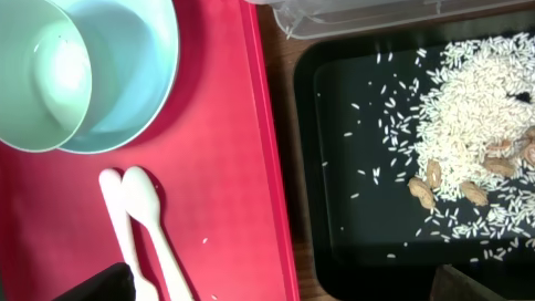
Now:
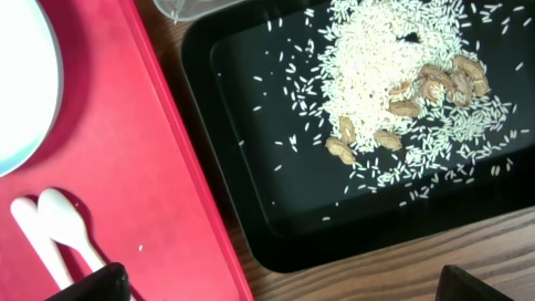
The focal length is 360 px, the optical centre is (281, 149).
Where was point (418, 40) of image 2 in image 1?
[529, 100]
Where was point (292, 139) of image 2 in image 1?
[375, 171]
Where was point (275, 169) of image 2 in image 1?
[352, 197]
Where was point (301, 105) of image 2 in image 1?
[392, 140]
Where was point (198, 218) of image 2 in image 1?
[265, 226]
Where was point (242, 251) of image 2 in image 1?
[303, 267]
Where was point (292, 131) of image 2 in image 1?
[377, 163]
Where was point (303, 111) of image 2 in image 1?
[393, 146]
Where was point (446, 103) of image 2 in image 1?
out of view
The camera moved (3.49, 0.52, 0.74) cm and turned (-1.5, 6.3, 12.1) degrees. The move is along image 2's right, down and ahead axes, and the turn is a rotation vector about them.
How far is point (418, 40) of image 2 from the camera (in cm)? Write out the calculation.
Match in image 1: (529, 100)
Lens distortion: small
With the camera's turn undone = (529, 100) rotated by (1.5, -6.3, -12.1) degrees = (461, 50)
Parallax in x = 461 - 418 = 43 px
Pixels from centre = 461 - 281 = 180 px
Depth = (focal length * move right - pixels from centre * move ahead) / parallax = (360 * 3.49 - 180 * 0.74) / 43 = (1256.4 - 133.2) / 43 = 1123.2 / 43 = 26.1 cm
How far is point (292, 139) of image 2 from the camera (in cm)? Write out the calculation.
Match in image 1: (375, 171)
Lens distortion: small
With the camera's turn undone = (375, 171) rotated by (1.5, -6.3, -12.1) degrees = (335, 146)
Parallax in x = 335 - 292 = 43 px
Pixels from centre = 335 - 281 = 54 px
Depth = (focal length * move right - pixels from centre * move ahead) / parallax = (360 * 3.49 - 54 * 0.74) / 43 = (1256.4 - 39.96) / 43 = 1216.44 / 43 = 28.3 cm
